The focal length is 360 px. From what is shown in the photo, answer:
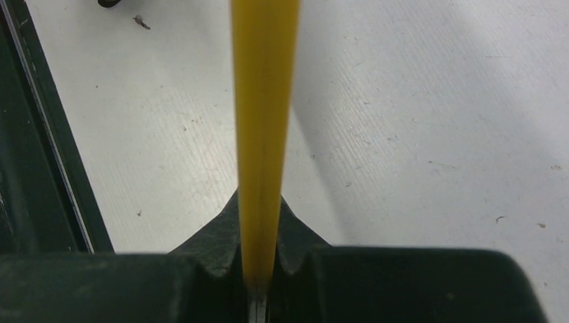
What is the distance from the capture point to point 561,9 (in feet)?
0.97

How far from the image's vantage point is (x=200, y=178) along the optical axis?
0.33 m

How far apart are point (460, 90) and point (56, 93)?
39.3 cm

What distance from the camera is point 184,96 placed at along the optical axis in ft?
1.10

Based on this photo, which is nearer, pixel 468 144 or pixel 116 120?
pixel 468 144

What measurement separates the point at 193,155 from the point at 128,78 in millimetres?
107

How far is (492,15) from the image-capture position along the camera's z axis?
0.992ft

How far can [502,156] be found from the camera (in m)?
0.29

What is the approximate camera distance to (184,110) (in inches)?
13.17

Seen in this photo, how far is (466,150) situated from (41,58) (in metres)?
0.43

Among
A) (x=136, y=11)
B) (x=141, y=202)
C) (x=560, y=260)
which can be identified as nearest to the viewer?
(x=560, y=260)

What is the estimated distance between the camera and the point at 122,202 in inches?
13.17

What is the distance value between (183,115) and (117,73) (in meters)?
0.09

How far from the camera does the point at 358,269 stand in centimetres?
3.4

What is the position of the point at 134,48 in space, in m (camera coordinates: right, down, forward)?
(-0.152, -0.115, 0.350)

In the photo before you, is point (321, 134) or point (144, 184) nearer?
point (321, 134)

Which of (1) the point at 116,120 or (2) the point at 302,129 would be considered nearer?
(2) the point at 302,129

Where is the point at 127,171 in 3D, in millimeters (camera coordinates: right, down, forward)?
(-152, 10, 337)

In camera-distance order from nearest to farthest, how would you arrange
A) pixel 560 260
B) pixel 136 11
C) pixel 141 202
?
pixel 560 260 → pixel 141 202 → pixel 136 11

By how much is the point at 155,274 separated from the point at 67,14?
43.6 cm

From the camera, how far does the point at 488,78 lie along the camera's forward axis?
0.30 m

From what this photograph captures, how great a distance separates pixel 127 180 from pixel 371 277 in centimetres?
34.2

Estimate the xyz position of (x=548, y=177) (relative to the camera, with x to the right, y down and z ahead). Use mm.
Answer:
(203, 12, 284)
